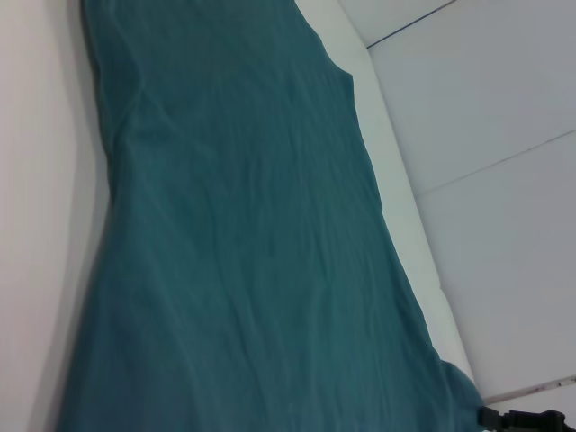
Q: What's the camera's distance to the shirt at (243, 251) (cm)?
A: Looks like 35.0 centimetres.
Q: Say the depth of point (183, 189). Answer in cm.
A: Approximately 31.2 centimetres.
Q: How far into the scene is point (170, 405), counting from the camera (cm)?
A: It's 22.2 centimetres away.
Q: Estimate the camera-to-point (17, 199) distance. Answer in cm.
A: It's about 21.3 centimetres away.
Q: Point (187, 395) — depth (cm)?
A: 23.2 centimetres.
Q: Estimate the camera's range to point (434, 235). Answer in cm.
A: About 99.4 centimetres from the camera.
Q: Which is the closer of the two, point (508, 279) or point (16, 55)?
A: Point (16, 55) is closer to the camera.
